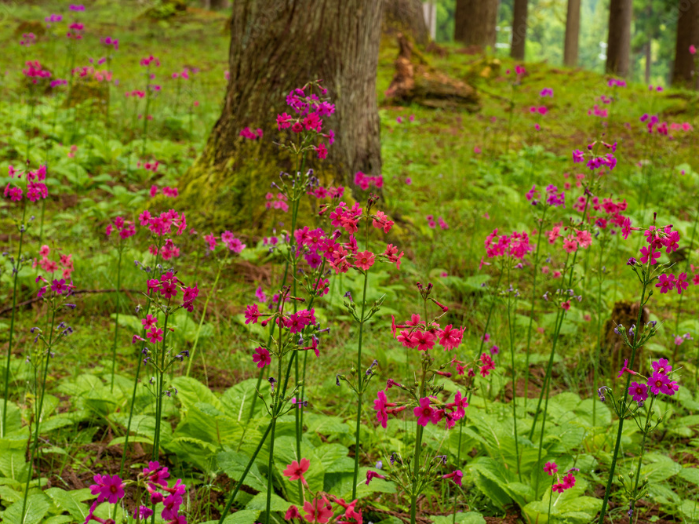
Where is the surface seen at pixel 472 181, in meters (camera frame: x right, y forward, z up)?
(1.24, 6.10, 0.81)

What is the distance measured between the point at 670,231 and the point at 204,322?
2548 millimetres

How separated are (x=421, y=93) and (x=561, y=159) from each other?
10.1ft

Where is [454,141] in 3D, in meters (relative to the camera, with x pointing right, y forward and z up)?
(1.33, 7.65, 1.52)

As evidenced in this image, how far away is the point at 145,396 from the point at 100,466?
0.31 m

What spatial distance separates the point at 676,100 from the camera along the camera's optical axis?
31.2 ft

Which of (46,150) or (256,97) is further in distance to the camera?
(46,150)

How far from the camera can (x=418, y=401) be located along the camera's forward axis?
128 cm

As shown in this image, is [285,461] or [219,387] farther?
[219,387]

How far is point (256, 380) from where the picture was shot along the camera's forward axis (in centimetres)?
262

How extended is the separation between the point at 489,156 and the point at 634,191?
5.41ft

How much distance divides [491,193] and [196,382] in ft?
13.0

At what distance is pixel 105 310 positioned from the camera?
3564 mm

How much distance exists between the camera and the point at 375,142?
4.62 metres

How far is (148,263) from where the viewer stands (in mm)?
2577

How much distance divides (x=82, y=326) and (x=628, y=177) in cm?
506

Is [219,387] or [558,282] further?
[558,282]

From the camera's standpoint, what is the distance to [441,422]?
2.36 m

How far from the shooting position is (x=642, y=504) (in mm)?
2287

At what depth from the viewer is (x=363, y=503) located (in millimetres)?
2052

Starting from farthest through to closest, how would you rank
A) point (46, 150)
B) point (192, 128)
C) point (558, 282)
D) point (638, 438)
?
point (192, 128) > point (46, 150) > point (558, 282) > point (638, 438)

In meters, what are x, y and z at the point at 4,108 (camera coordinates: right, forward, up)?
(-3.85, 6.87, 1.71)

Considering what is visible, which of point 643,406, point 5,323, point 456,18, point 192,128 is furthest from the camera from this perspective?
point 456,18
